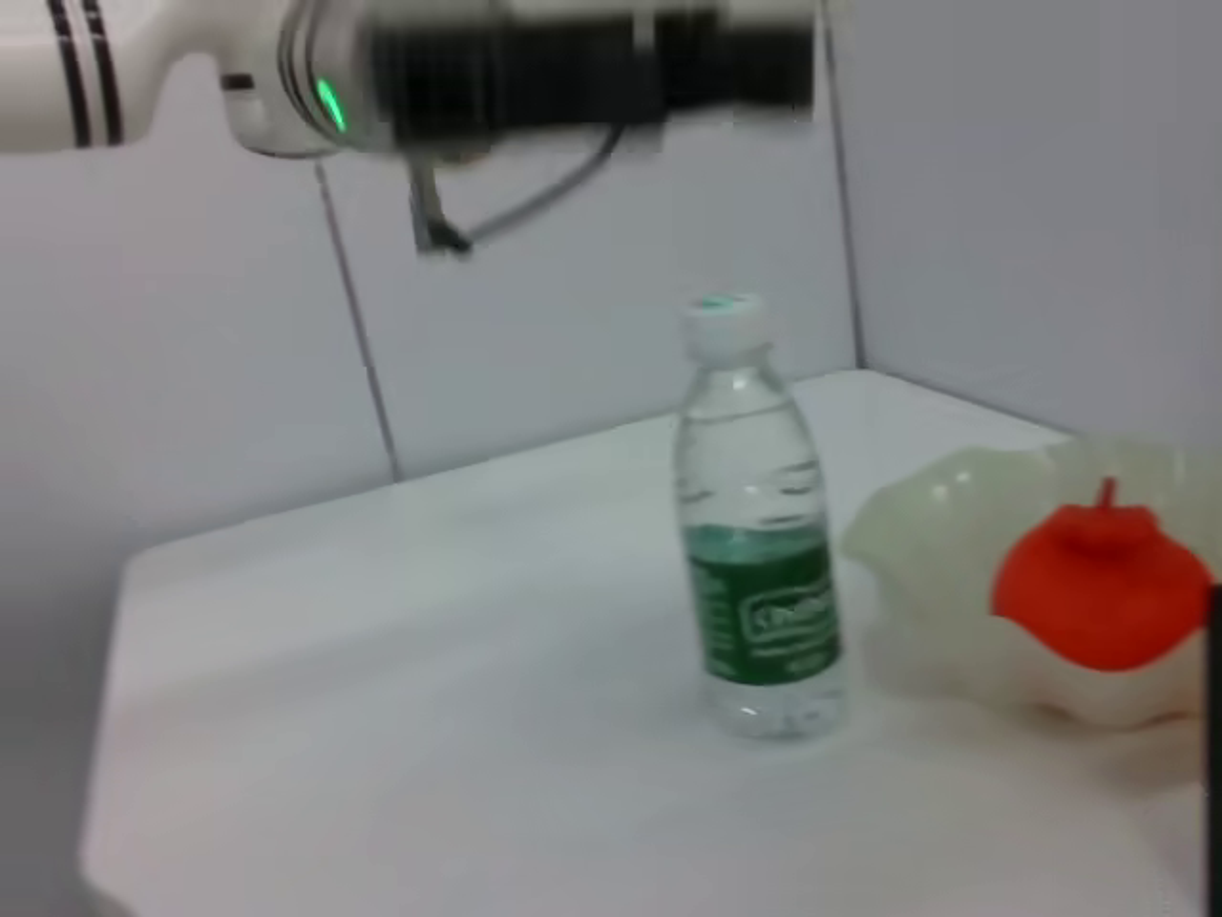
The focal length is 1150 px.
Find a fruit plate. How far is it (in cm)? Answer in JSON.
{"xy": [955, 575], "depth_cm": 54.8}
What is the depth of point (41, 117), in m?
0.426
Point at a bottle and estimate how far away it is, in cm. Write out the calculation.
Position in the image: (762, 522)
Endpoints: (726, 296), (778, 736)
Apparent size = sqrt((778 - 726)^2 + (736 - 296)^2) = 443 px
Actual size: about 17.8 cm
Distance from the camera = focal length * actual size / apparent size = 1150 * 17.8 / 443 = 46.2 cm
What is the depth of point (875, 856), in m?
0.398
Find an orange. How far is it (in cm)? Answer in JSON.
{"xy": [1098, 583], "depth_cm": 44.9}
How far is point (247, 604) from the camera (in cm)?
69.5
